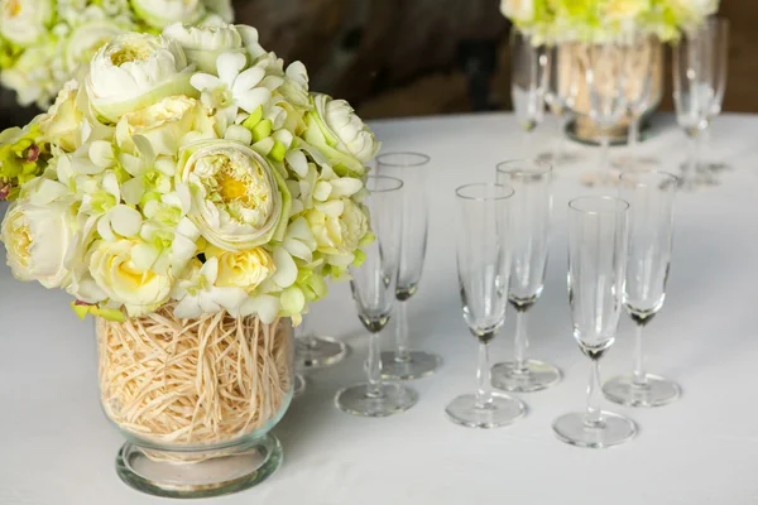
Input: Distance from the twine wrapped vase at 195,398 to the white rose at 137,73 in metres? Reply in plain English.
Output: Approximately 0.25 m.
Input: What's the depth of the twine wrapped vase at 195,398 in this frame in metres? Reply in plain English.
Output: Depth: 1.43 m.
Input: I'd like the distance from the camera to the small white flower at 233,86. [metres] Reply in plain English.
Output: It's 1.38 m away.
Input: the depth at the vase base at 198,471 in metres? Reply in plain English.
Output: Roughly 1.47 m from the viewpoint.
